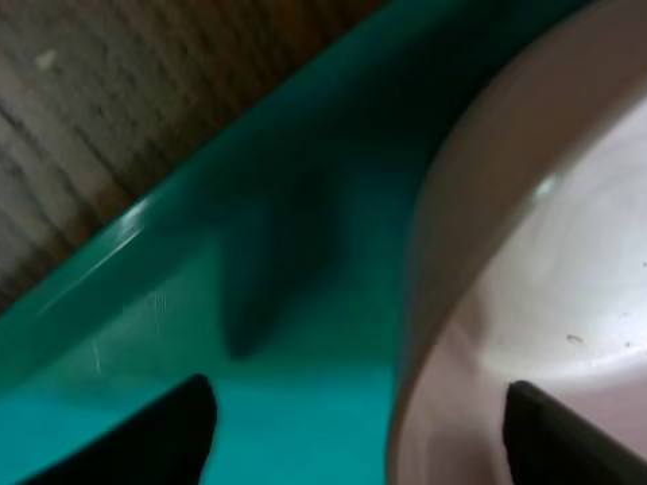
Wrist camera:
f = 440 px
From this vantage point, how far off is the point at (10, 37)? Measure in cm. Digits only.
7.4
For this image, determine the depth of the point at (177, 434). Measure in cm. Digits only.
7.8
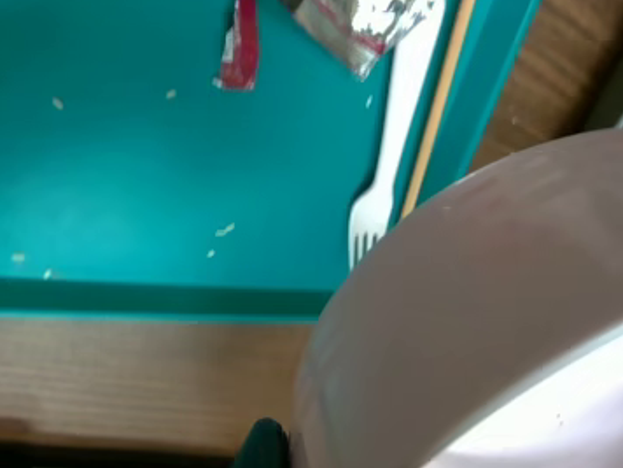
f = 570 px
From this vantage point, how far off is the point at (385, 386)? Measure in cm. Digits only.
6.8
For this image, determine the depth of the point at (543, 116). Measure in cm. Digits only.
34.2
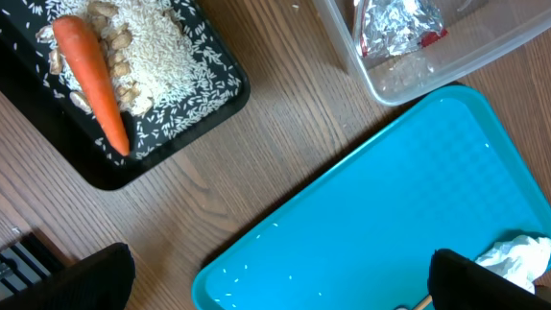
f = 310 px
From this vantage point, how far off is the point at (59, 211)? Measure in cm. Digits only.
35.7
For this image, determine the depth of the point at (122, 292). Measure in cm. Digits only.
9.1
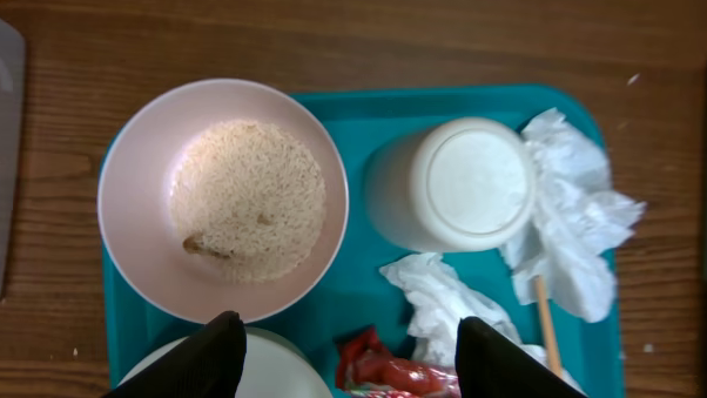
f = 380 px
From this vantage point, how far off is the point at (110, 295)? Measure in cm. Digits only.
21.1
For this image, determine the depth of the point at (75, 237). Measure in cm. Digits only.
22.5
